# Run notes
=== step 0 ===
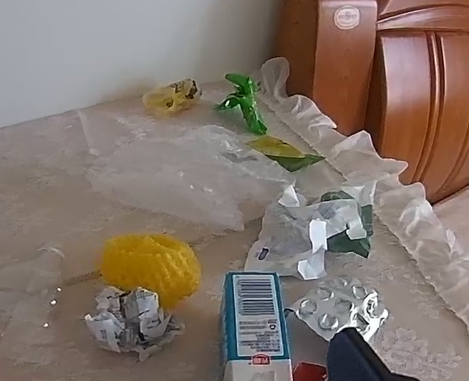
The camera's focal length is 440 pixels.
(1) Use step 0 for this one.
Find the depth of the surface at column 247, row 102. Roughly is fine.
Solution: From the look of it, the surface at column 247, row 102 is 23 inches from the camera.
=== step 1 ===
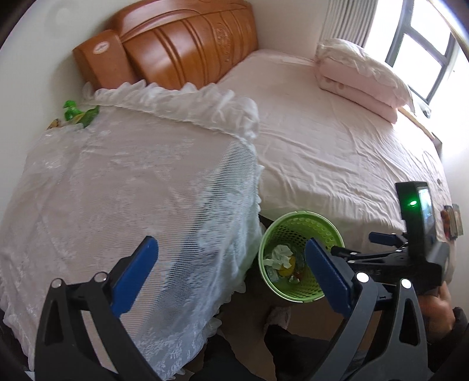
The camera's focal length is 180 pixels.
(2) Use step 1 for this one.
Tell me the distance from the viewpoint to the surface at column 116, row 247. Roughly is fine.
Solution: From where the picture was taken, the surface at column 116, row 247 is about 7 inches away.
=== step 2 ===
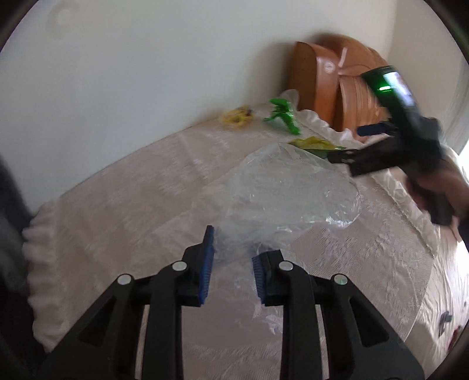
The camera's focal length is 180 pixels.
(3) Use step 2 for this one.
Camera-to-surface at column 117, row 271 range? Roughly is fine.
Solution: The surface at column 117, row 271 has a depth from the camera of 7 inches.
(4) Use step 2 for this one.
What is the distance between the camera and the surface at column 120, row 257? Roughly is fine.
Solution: The camera sees the surface at column 120, row 257 at a depth of 7 inches.
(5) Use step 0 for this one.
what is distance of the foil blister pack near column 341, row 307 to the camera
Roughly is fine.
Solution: Looking through the camera, the foil blister pack near column 341, row 307 is about 14 inches away.
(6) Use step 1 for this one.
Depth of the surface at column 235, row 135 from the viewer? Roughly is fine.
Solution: From where the picture was taken, the surface at column 235, row 135 is about 11 inches away.
